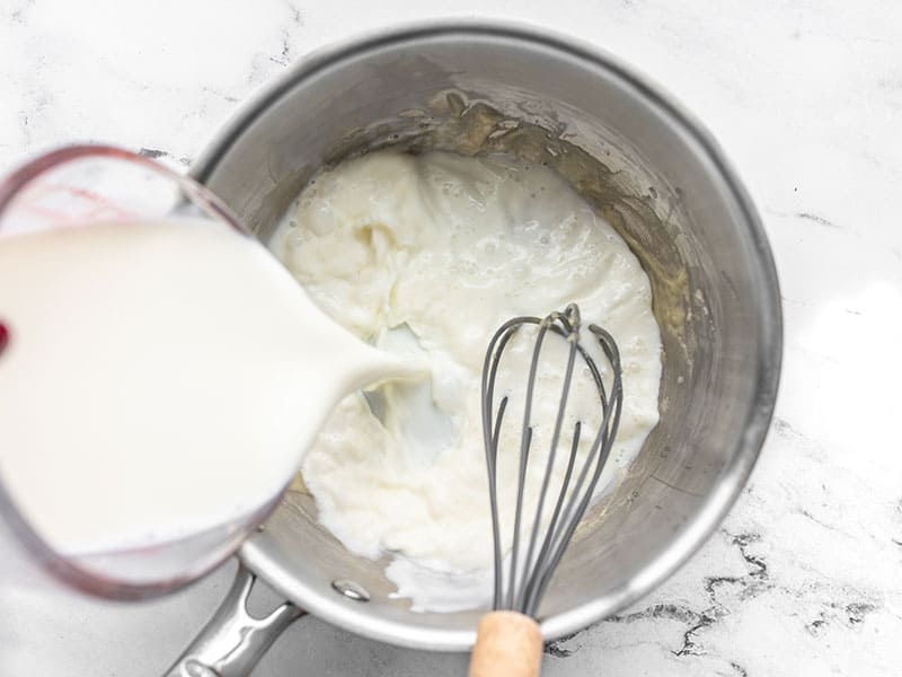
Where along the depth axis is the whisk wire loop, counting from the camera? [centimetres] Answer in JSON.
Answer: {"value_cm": 44.7}
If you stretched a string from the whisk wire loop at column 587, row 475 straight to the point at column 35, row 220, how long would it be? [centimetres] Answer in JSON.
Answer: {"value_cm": 19.9}
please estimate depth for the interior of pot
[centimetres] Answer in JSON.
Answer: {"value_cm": 43.8}
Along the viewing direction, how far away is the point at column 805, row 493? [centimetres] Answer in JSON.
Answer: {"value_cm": 45.2}
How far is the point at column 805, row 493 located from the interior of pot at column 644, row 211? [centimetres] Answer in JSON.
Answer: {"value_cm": 11.0}
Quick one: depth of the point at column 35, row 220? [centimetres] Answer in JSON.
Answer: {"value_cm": 34.4}
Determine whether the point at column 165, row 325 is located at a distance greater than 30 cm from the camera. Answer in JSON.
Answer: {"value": true}
